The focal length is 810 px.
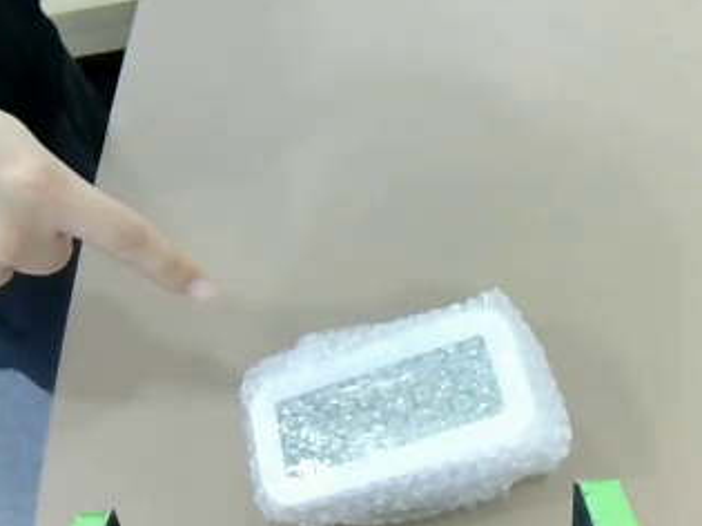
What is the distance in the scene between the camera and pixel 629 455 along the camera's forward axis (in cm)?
40.9

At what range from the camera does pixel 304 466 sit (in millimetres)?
373

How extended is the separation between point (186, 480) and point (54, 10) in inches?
55.82

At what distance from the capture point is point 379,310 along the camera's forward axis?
46.5cm

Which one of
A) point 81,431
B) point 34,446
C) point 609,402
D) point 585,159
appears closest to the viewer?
point 609,402

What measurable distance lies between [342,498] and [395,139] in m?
0.244

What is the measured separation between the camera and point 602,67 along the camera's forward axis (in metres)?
0.520

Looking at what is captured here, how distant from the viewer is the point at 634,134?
19.44 inches

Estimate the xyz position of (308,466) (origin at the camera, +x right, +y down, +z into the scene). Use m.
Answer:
(-0.020, 0.096, 0.372)

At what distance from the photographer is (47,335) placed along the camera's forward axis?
797mm

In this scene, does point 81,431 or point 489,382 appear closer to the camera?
point 489,382

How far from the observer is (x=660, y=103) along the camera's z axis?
1.644ft

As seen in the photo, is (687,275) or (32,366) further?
(32,366)

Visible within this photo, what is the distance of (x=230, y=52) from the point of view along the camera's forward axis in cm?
57.0

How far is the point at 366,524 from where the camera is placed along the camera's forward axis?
0.413m

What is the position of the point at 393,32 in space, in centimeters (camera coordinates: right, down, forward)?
(3.0, -16.3, 55.6)

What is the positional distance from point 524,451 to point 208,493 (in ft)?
0.596

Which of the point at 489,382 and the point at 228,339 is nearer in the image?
the point at 489,382

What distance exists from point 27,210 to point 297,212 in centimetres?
23.0

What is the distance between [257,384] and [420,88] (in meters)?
0.239

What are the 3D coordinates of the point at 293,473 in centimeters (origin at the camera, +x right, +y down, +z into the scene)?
(-2.7, 9.9, 37.2)

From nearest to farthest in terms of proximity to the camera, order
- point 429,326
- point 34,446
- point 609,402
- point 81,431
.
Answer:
point 429,326, point 609,402, point 81,431, point 34,446

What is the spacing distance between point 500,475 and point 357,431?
0.229 feet
